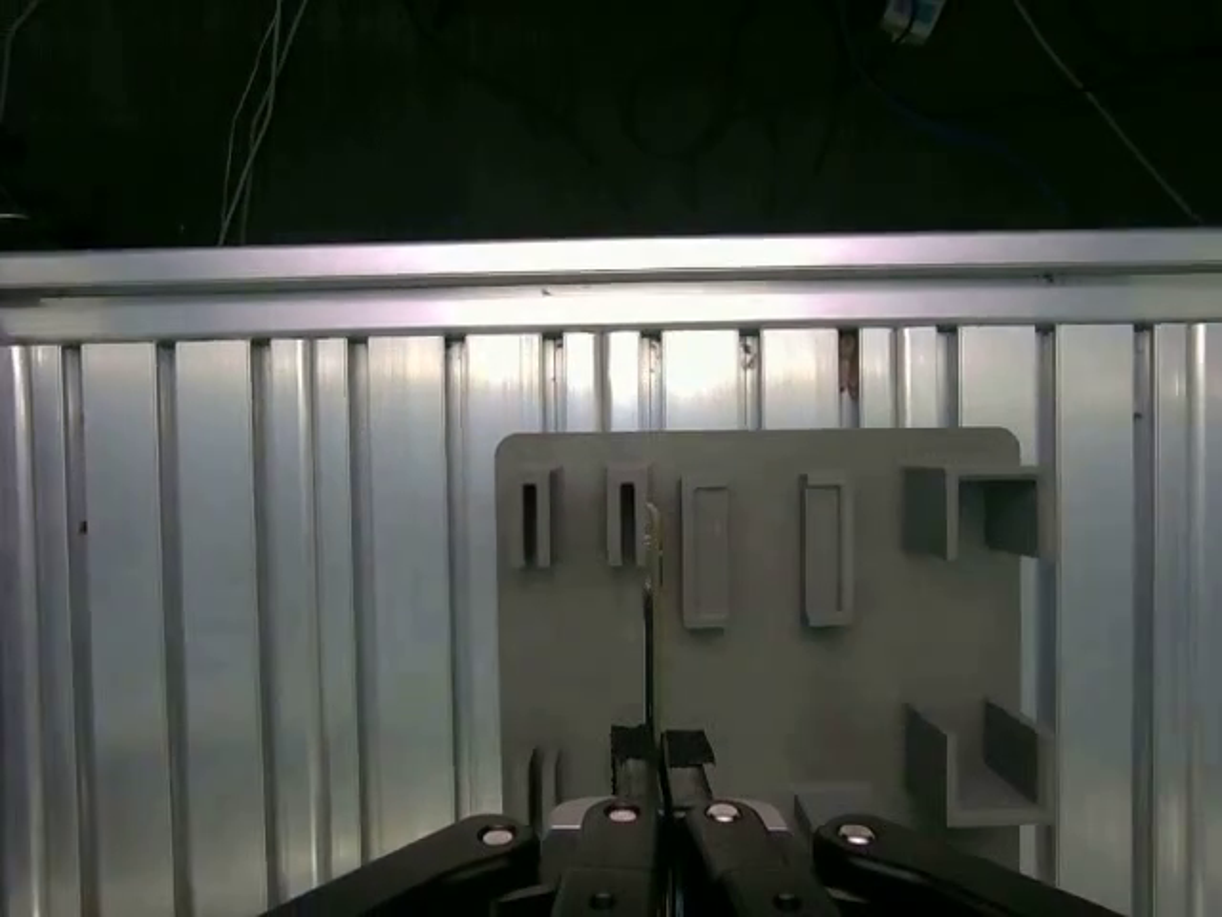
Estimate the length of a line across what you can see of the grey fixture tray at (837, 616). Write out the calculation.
True size: about 20.5 cm
Edge pixels: (501, 644), (1018, 644)
Size in the image = 1018 - 501 = 517 px
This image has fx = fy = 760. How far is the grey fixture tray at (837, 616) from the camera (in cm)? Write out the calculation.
Distance = focal length * true size / size in the image = 760 * 20.5 / 517 = 30.1 cm
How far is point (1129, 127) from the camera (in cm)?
111.9
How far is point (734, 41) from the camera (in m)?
1.118
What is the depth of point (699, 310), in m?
0.305
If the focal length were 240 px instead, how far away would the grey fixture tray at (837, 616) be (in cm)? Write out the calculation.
Distance = focal length * true size / size in the image = 240 * 20.5 / 517 = 9.5 cm
